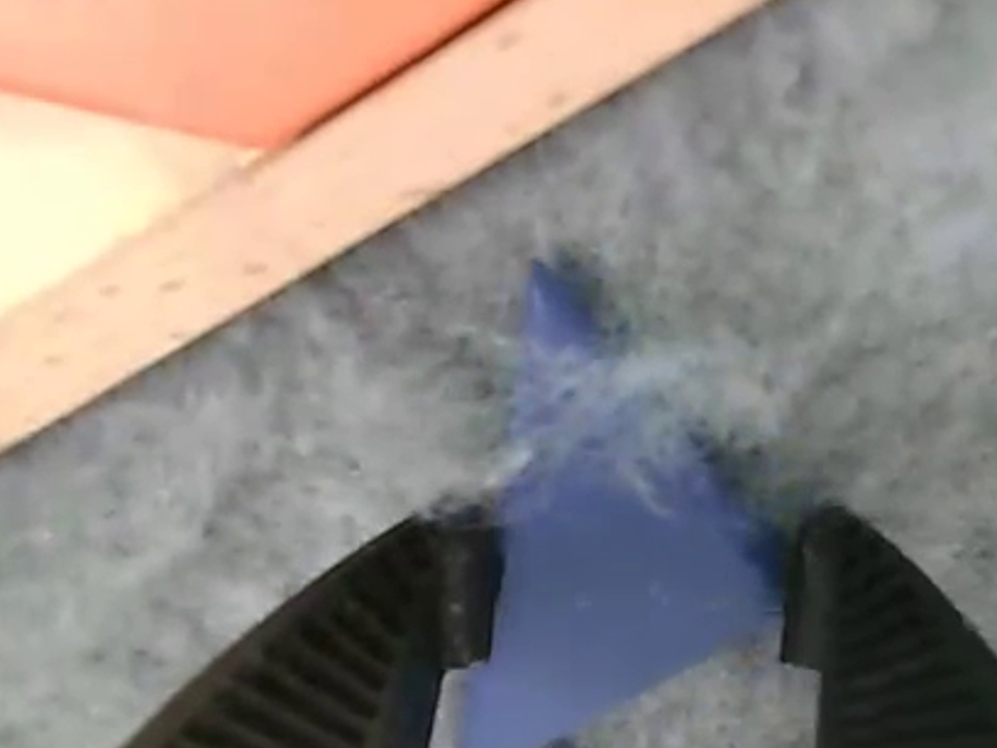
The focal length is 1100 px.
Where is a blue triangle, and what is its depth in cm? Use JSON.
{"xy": [609, 624], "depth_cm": 12.6}
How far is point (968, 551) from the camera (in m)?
0.12
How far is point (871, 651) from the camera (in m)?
0.10
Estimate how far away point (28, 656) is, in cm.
13.6
